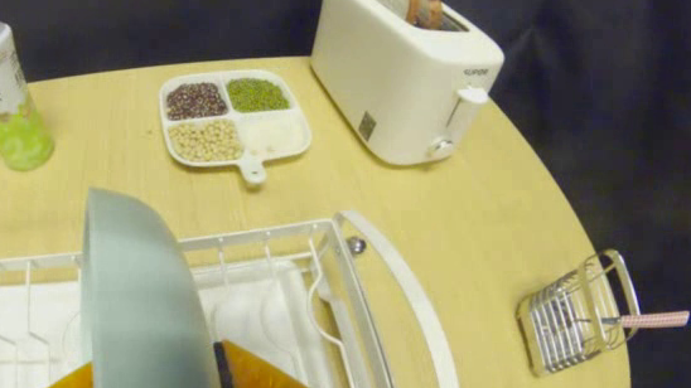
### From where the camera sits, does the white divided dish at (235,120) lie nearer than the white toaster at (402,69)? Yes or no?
no

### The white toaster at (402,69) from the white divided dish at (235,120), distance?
8.2 inches

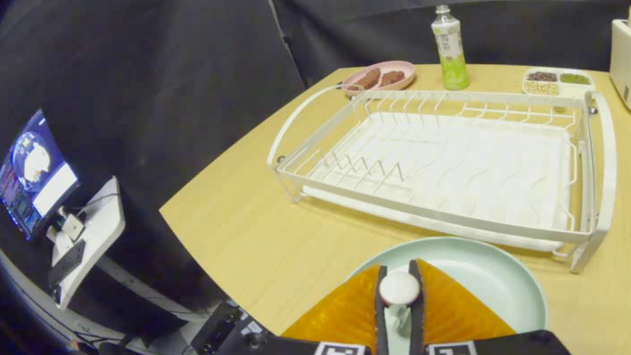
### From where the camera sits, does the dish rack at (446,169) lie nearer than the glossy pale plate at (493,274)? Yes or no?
no

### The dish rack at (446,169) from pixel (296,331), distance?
12.9 inches

